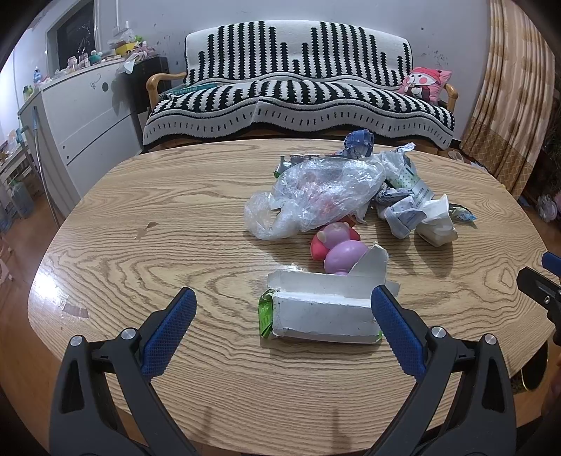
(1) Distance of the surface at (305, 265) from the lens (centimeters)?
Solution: Roughly 23.9 cm.
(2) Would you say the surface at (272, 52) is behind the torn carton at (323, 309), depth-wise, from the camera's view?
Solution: Yep
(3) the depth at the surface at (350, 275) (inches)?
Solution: It's 7.1 in away.
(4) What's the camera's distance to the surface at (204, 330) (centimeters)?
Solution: Roughly 18.6 cm.
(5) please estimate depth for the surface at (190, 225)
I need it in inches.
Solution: The depth is 11.3 in.
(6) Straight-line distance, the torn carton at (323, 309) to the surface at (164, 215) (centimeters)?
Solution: It comes to 27.1 cm.
